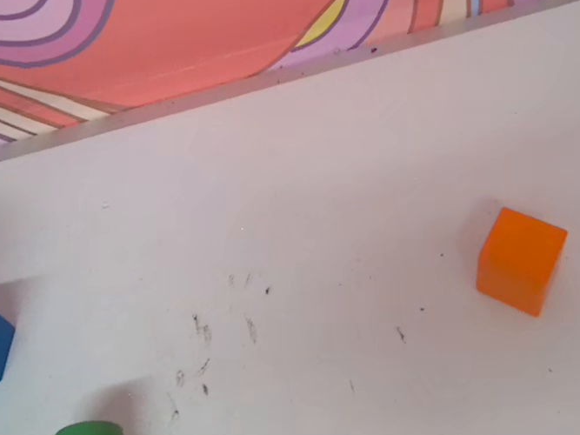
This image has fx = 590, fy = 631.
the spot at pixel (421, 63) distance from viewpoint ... 38 centimeters
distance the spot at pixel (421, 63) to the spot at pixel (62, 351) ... 27 centimeters
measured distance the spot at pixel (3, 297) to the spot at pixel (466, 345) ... 26 centimeters
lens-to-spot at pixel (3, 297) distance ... 35 centimeters
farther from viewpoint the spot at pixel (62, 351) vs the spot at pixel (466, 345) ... the spot at pixel (62, 351)
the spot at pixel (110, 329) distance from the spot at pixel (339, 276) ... 13 centimeters
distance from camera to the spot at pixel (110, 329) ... 32 centimeters
